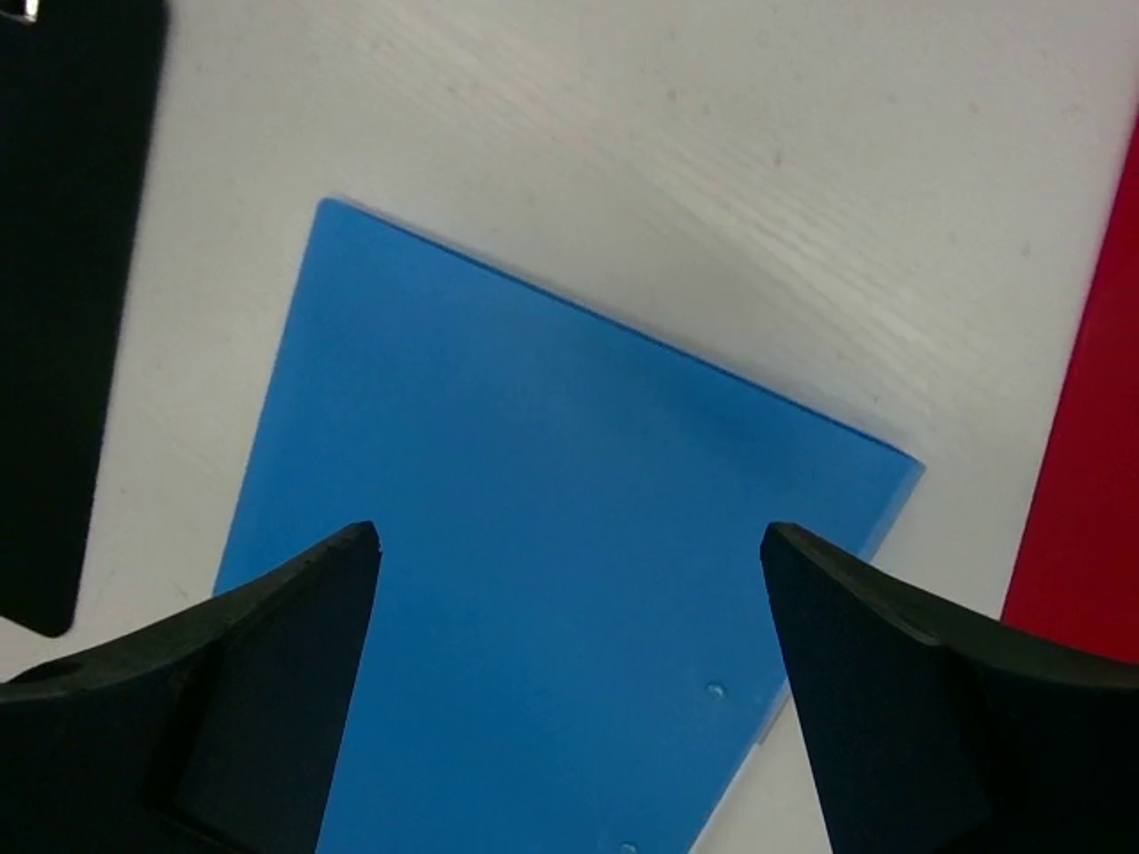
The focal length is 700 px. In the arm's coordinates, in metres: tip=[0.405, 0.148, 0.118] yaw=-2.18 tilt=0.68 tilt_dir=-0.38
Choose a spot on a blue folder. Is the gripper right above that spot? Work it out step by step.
Blue folder: pixel (572, 484)
Where the gripper would land: (629, 435)
Gap right in the picture ≈ -0.022 m
Gap up in the picture ≈ -0.020 m
Picture right, in the arm's axes = (cos(yaw), sin(yaw)) = (cos(-2.18), sin(-2.18)) = (-0.572, -0.820)
Picture up, in the arm's axes = (-sin(yaw), cos(yaw)) = (0.820, -0.572)
Move = gap right · picture right + gap up · picture up = -0.022 · (-0.572, -0.820) + (-0.020) · (0.820, -0.572) = (-0.004, 0.029) m
New position = tip + move = (0.405, 0.148) + (-0.004, 0.029) = (0.401, 0.177) m
Length of the move = √((-0.004)² + 0.029²) = 0.029 m
Lined up (within 0.02 m)? 0.029 ≥ 0.02, so no
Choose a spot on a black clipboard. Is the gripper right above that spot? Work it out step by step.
Black clipboard: pixel (80, 61)
Where the gripper would land: (629, 435)
Gap right in the picture ≈ -0.224 m
Gap up in the picture ≈ 0.147 m
Picture right, in the arm's axes = (cos(yaw), sin(yaw)) = (cos(-2.18), sin(-2.18)) = (-0.572, -0.820)
Picture up, in the arm's axes = (-sin(yaw), cos(yaw)) = (0.820, -0.572)
Move = gap right · picture right + gap up · picture up = -0.224 · (-0.572, -0.820) + 0.147 · (0.820, -0.572) = (0.249, 0.100) m
New position = tip + move = (0.405, 0.148) + (0.249, 0.100) = (0.654, 0.248) m
Length of the move = √(0.249² + 0.100²) = 0.268 m
Lined up (within 0.02 m)? 0.268 ≥ 0.02, so no
